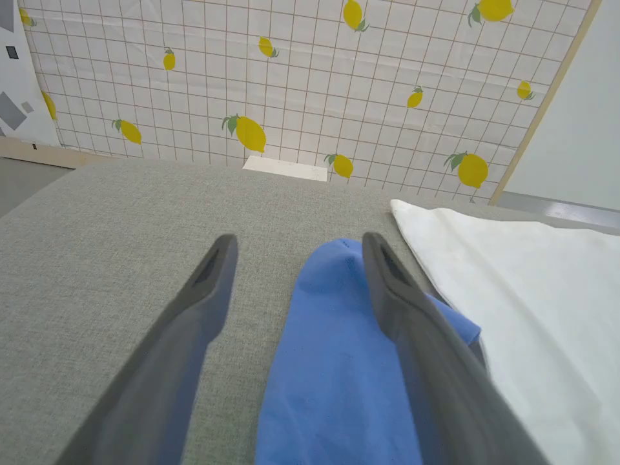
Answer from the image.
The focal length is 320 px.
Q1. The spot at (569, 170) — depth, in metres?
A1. 0.995 m

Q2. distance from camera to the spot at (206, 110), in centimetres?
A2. 76.8 cm

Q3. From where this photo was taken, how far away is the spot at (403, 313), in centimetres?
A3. 8.3 cm

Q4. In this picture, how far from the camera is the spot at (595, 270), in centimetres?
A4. 27.9 cm

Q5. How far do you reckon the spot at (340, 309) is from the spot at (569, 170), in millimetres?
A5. 1144 mm

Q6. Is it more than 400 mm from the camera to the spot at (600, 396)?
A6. Nope

